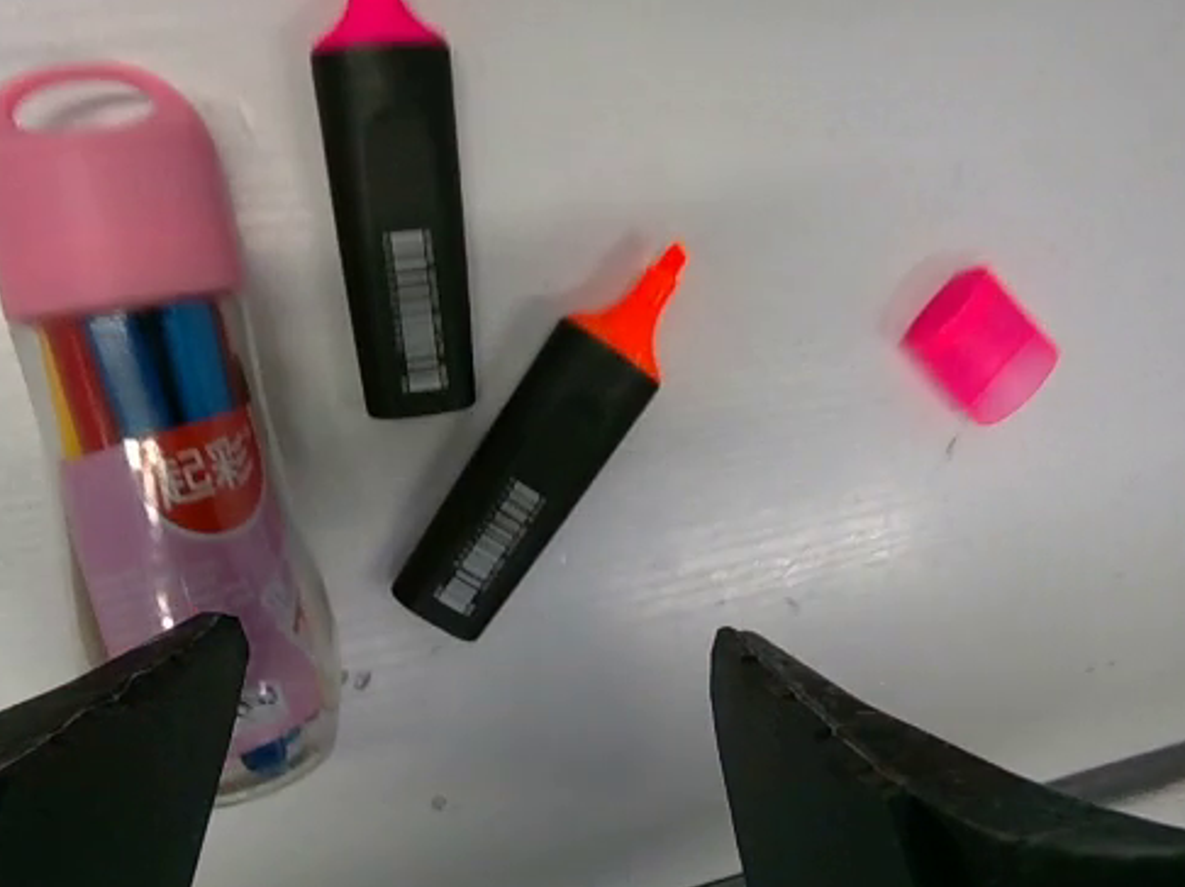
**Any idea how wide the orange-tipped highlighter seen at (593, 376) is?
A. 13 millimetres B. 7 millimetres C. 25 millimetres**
C. 25 millimetres

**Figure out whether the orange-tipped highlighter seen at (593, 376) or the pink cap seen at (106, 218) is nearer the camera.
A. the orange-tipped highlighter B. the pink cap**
B. the pink cap

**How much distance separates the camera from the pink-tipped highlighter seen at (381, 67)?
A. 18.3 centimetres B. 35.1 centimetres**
A. 18.3 centimetres

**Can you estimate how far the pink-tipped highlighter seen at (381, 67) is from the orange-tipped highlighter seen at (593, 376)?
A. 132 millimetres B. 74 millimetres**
B. 74 millimetres

